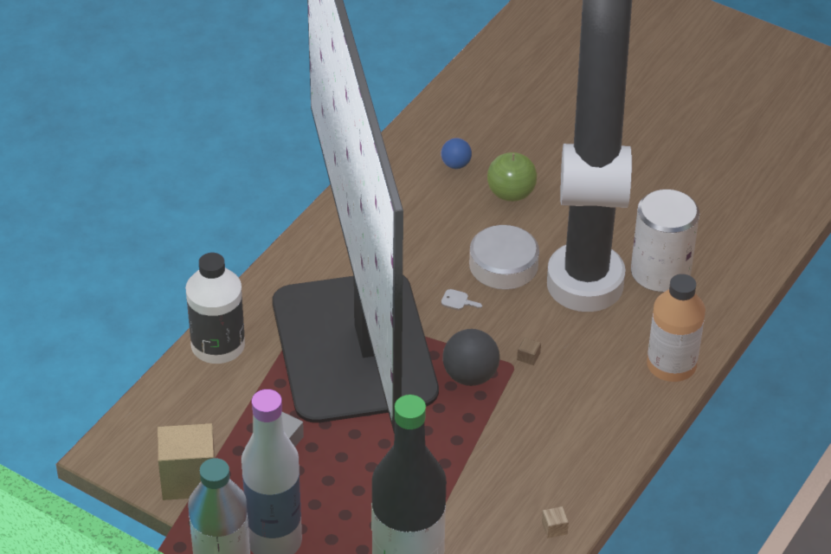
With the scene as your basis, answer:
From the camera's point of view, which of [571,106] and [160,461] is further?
[571,106]

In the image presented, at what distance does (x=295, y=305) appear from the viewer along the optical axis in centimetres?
262.1

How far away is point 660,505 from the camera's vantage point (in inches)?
138.78

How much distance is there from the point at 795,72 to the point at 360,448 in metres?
0.884

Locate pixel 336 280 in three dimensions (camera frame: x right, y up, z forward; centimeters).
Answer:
(-9.7, -0.4, 265.2)

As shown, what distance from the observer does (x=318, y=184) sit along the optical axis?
4.045 m

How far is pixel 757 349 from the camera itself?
376.7 centimetres

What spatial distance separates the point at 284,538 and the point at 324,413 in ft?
0.674

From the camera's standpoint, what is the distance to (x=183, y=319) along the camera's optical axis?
3.801m

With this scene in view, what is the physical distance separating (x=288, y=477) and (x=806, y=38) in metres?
1.126

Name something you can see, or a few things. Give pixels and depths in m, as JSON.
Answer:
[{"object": "key", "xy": [457, 300], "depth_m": 2.638}, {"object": "ball", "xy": [456, 153], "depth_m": 2.780}]

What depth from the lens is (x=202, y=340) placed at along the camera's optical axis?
100.17 inches

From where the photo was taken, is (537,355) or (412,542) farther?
(537,355)

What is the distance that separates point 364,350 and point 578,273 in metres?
0.277

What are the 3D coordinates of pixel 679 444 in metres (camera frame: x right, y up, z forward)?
(0.440, -0.279, 3.615)

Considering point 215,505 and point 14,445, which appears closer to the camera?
point 215,505

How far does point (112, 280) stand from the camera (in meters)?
3.866

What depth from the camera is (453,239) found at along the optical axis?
8.917 feet
